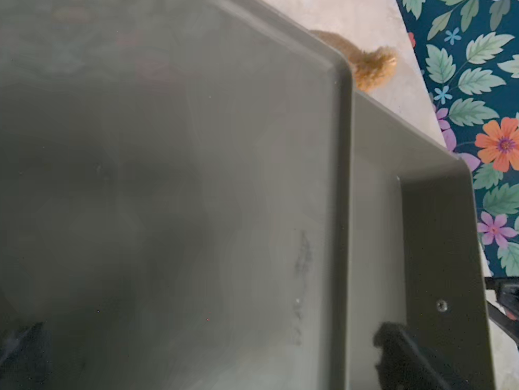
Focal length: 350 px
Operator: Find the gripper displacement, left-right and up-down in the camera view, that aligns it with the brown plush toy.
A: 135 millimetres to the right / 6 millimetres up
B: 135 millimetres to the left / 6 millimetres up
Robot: A
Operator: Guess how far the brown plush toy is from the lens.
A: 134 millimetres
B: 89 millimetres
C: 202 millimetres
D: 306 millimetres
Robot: D
